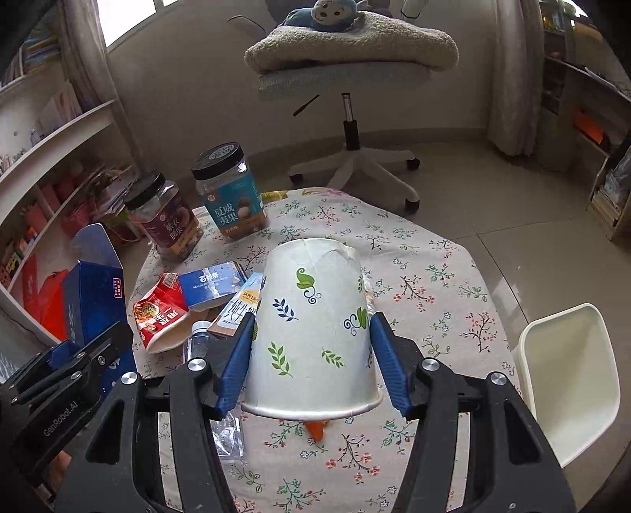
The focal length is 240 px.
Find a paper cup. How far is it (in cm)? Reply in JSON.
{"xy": [312, 362], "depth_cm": 8.7}
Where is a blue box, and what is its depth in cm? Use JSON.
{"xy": [209, 287], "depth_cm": 31.5}
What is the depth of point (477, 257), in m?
0.62
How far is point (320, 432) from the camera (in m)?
0.20
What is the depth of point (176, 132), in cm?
101.8
